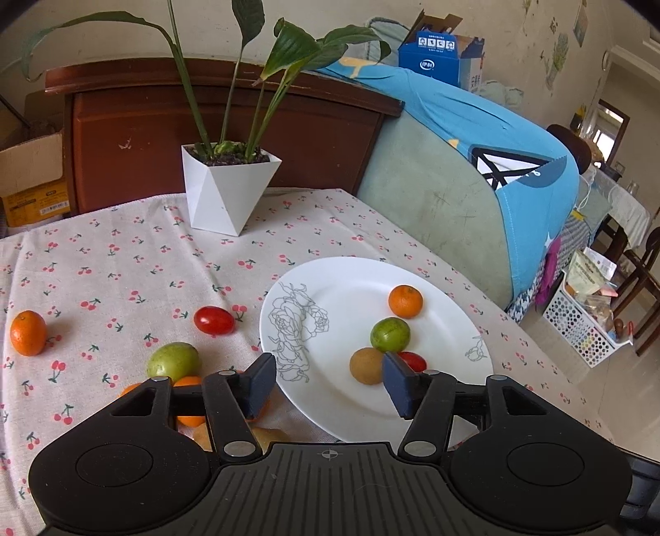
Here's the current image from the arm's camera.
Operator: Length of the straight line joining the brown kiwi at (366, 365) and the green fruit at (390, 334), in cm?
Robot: A string stretched from the brown kiwi at (366, 365) to the green fruit at (390, 334) would measure 3 cm.
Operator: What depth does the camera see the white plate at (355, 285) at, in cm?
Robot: The estimated depth of the white plate at (355, 285) from the camera is 30 cm.
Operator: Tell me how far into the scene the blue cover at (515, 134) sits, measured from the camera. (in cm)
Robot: The distance between the lens and the blue cover at (515, 134) is 31 cm.
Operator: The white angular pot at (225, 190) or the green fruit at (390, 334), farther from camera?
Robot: In this photo, of the white angular pot at (225, 190) and the green fruit at (390, 334), the more distant one is the white angular pot.
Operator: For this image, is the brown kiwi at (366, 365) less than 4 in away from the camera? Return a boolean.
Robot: False
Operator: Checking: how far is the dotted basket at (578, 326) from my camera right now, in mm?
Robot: Measured from the camera, the dotted basket at (578, 326) is 921 mm away.
